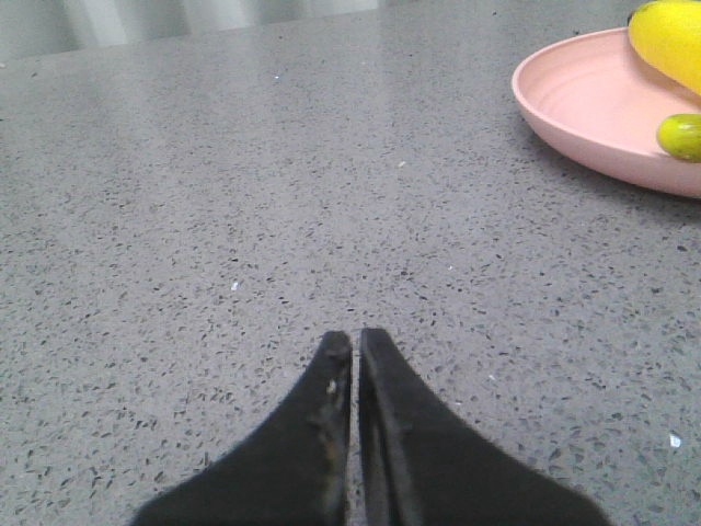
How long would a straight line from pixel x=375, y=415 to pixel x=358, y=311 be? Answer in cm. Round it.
12 cm
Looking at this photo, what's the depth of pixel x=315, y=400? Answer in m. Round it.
0.08 m
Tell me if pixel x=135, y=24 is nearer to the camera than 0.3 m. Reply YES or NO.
NO
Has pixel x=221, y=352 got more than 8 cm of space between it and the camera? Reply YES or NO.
YES
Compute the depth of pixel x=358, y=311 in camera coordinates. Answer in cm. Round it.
20 cm
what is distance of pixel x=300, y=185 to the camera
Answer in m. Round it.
0.29 m
